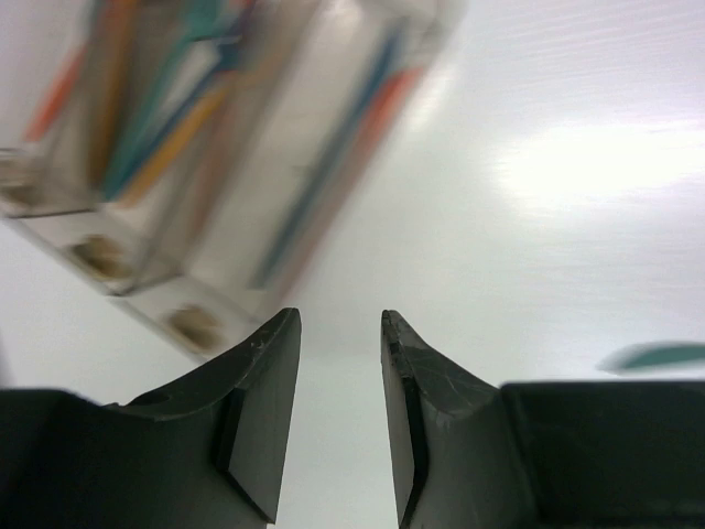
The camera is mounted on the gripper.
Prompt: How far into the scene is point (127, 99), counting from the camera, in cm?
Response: approximately 27.4cm

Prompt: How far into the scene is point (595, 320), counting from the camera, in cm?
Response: approximately 25.0cm

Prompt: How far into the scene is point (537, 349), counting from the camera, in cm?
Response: approximately 26.2cm

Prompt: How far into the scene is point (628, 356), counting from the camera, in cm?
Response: approximately 25.0cm

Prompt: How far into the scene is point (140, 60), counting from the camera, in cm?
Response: approximately 26.4cm

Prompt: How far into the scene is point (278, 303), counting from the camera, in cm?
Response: approximately 29.4cm

